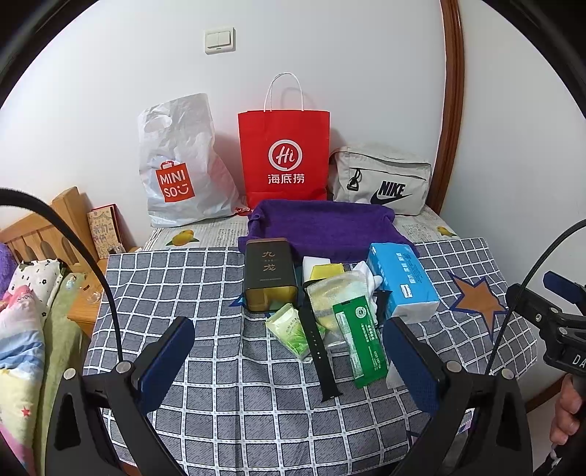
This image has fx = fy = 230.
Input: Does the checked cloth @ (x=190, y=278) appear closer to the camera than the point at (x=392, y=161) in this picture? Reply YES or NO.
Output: YES
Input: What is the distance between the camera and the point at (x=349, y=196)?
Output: 59.4 cm
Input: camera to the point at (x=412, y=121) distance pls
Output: 60.6 cm
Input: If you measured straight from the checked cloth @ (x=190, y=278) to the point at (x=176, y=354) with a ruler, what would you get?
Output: 35.1 cm
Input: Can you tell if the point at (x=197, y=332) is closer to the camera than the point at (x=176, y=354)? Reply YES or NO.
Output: NO
